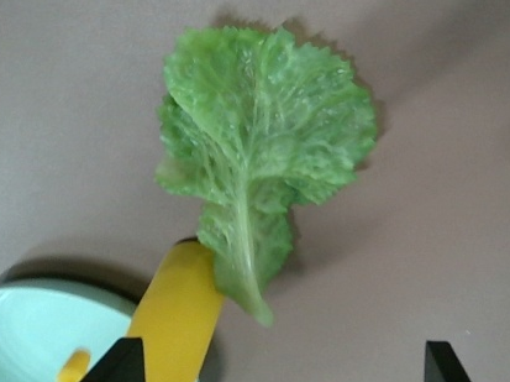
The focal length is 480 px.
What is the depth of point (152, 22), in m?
0.239
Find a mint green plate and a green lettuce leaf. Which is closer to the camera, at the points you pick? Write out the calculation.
Mint green plate: at (16, 333), depth ≈ 39.2 cm
Green lettuce leaf: at (269, 129), depth ≈ 24.8 cm
Comparison: 24.8 < 39.2
Closer: green lettuce leaf
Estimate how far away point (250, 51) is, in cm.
23.7
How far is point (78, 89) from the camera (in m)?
0.264
